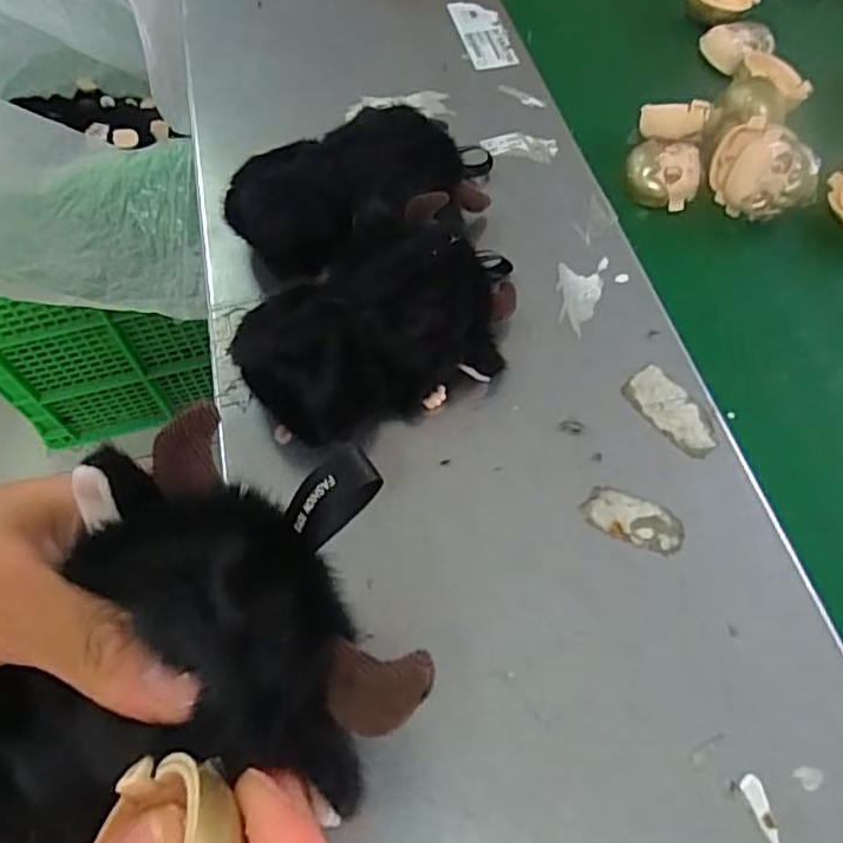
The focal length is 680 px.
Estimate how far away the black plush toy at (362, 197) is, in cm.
37.7
